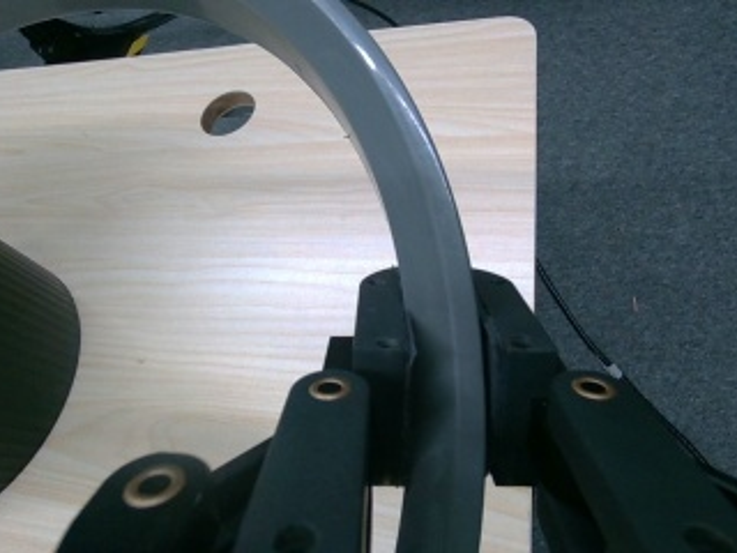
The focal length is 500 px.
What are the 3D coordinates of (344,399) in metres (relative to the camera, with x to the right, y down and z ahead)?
(-0.003, 0.017, 0.069)

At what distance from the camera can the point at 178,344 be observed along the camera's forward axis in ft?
1.099

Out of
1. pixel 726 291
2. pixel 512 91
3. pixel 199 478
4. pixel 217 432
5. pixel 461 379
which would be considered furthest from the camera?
pixel 726 291

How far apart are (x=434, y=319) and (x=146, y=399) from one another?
293 mm

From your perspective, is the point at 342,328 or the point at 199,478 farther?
the point at 342,328

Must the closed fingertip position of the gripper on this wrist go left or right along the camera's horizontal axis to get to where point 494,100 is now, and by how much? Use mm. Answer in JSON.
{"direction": "right", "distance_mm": 79}

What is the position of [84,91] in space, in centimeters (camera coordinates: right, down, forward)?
(-27.5, -18.0, 49.2)

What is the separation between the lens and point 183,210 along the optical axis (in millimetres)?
388

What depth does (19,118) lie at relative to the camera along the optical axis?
49.8 centimetres

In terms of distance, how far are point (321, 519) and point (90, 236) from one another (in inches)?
16.29

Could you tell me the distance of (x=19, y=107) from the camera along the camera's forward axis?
50.7 centimetres

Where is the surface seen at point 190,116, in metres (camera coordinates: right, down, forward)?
(-0.153, -0.138, 0.436)

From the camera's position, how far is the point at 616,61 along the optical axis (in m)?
1.137

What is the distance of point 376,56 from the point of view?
8.8 cm

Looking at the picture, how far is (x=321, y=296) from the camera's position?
1.063 feet

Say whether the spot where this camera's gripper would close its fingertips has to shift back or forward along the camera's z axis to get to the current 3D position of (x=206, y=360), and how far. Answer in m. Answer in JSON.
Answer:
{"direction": "forward", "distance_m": 0.213}

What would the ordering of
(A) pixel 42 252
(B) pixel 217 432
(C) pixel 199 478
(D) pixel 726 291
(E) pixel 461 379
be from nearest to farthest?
(C) pixel 199 478, (E) pixel 461 379, (B) pixel 217 432, (A) pixel 42 252, (D) pixel 726 291

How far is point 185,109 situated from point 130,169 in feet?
0.233

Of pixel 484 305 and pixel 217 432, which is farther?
pixel 217 432

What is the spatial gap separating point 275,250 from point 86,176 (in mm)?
207

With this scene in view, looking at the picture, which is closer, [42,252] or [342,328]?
[342,328]

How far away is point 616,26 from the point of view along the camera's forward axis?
3.880 ft

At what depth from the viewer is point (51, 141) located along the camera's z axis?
46.9 cm

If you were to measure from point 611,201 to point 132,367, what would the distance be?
0.944 meters

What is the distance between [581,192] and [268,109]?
0.796m

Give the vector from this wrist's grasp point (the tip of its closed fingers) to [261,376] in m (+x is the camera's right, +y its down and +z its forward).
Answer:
(-0.079, 0.055, 0.198)

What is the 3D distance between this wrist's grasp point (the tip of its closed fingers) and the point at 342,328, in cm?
20.2
